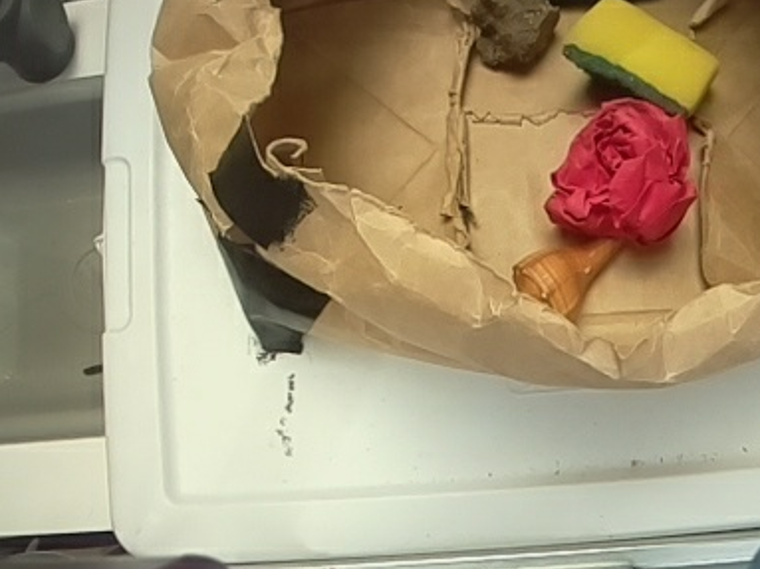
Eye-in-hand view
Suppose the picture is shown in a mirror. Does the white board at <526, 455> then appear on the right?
No.
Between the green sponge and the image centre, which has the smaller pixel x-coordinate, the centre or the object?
The centre.
